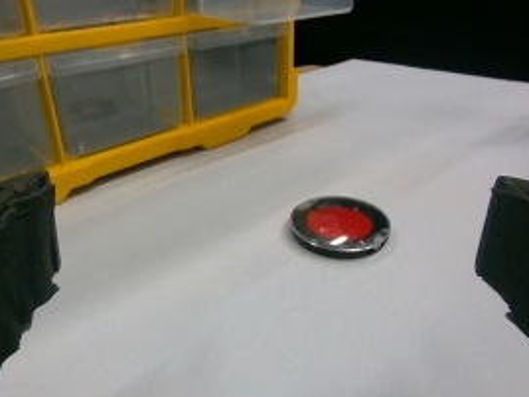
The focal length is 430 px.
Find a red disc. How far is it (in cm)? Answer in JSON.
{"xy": [336, 222], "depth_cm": 27.3}
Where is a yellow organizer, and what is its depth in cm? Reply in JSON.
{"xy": [24, 50], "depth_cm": 28.4}
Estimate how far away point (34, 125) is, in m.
0.309
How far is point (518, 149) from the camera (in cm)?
37.8
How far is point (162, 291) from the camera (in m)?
0.234
